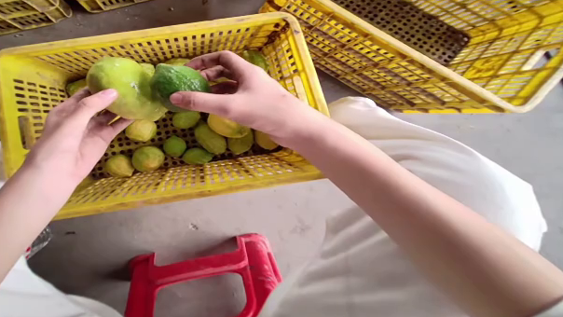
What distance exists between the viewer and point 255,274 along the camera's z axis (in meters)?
0.630

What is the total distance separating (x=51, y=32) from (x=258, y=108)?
2.338 ft

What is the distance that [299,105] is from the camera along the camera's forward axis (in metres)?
0.219

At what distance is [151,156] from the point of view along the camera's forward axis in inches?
22.81

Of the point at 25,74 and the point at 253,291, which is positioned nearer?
the point at 25,74

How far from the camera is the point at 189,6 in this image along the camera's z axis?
0.595 metres

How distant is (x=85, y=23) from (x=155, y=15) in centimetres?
17.9

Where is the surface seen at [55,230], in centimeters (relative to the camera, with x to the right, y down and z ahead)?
(-52.6, 23.6, 65.6)

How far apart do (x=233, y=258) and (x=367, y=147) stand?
0.531 metres

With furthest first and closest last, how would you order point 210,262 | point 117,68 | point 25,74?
point 210,262, point 25,74, point 117,68

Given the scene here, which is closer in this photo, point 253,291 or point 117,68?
point 117,68

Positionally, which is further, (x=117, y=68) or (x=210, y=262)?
(x=210, y=262)

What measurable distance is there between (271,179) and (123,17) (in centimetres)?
60.1

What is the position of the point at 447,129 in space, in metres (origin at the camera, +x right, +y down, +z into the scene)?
(0.389, -0.107, 0.844)

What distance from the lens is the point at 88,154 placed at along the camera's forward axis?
0.800 feet

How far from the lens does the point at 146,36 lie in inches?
14.70

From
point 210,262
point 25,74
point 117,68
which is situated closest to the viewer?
point 117,68

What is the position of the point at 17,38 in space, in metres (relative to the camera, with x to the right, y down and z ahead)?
(-0.638, -0.370, 0.512)

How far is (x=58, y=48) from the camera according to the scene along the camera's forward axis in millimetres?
339

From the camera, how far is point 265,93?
212 millimetres

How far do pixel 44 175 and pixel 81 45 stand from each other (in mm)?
299

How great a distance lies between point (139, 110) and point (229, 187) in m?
0.243

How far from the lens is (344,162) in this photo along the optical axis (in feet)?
0.741
